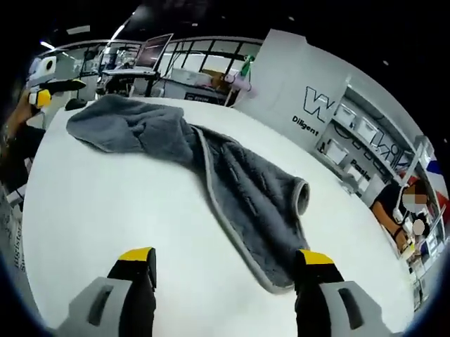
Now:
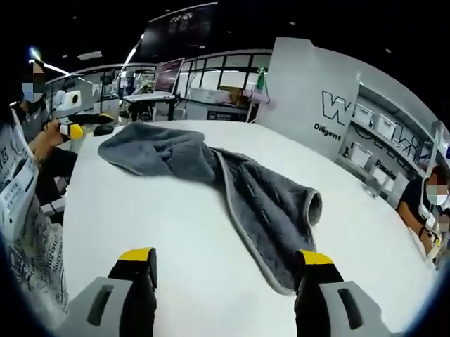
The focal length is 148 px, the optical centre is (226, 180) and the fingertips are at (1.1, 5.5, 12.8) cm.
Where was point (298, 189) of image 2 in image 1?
[285, 177]
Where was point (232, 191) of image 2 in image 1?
[213, 174]
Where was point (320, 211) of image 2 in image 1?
[306, 203]
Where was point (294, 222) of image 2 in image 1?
[281, 212]
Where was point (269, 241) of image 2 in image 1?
[255, 233]
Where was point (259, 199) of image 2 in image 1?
[243, 186]
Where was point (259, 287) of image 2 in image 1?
[248, 284]
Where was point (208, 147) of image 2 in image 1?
[188, 123]
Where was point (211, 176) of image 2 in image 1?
[189, 156]
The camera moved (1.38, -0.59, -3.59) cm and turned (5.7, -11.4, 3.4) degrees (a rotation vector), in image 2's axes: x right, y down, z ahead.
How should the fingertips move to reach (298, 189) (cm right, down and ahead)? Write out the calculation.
Match in image 1: (285, 177)
Lens distortion: too large to triangulate
Depth ≈ 25.1 cm
Right of the camera ≈ 13.4 cm
Down from the camera ≈ 1.7 cm
From the fingertips = (right, down, depth) - fingertips = (13.4, 1.7, 25.1) - (1.1, 5.5, 12.8) = (12.3, -3.8, 12.3) cm
Between the fingers? no
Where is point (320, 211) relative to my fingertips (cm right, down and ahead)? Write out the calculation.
Match in image 1: (306, 203)
Lens distortion: too large to triangulate
Depth ≈ 23.5 cm
Right of the camera ≈ 17.8 cm
Down from the camera ≈ 6.0 cm
From the fingertips = (right, down, depth) - fingertips = (17.8, 6.0, 23.5) - (1.1, 5.5, 12.8) = (16.7, 0.5, 10.7) cm
Between the fingers? no
